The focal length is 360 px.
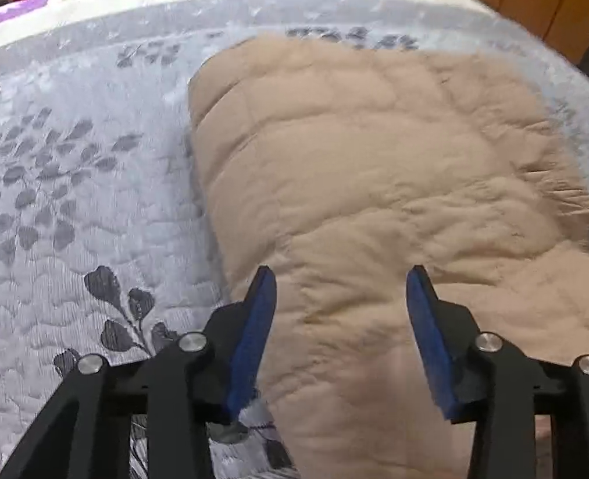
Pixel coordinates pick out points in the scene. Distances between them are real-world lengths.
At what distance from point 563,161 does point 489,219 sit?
10.9 cm

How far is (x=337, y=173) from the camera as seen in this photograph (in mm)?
171

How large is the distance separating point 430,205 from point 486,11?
0.786 meters

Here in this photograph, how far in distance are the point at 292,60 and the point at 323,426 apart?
21.6 cm

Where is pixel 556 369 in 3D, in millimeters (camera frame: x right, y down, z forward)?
(61, 35, 65)

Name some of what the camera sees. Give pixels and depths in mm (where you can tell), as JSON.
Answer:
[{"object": "bed", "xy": [21, 185]}, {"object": "tan quilted jacket", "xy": [370, 178], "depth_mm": 170}]

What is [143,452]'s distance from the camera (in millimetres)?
150

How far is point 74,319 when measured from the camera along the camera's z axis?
0.186 meters

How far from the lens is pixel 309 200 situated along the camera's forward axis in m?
0.164

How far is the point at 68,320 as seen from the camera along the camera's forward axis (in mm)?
184

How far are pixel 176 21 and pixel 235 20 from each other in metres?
0.088

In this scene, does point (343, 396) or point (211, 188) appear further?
point (211, 188)

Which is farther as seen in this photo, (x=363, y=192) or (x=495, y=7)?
(x=495, y=7)

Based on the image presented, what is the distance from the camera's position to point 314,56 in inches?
8.81

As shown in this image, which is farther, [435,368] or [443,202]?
[443,202]

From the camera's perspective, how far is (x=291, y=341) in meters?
0.140

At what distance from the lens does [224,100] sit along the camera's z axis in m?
0.211

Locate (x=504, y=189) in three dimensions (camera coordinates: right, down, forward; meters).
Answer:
(0.118, -0.026, 0.174)
